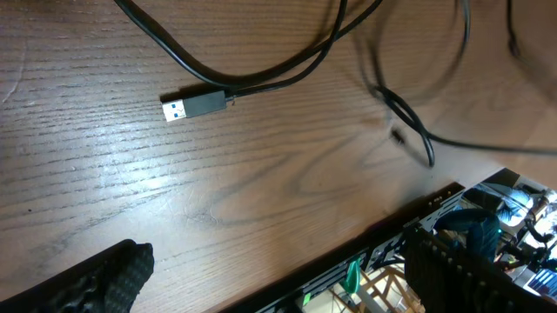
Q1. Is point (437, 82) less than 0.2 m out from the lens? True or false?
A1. false

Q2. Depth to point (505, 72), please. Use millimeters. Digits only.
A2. 448

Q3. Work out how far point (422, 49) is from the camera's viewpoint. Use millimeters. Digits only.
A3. 292

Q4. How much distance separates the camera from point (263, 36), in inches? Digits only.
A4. 7.3

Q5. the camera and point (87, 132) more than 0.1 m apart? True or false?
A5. true

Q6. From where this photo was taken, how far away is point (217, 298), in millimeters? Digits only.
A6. 314

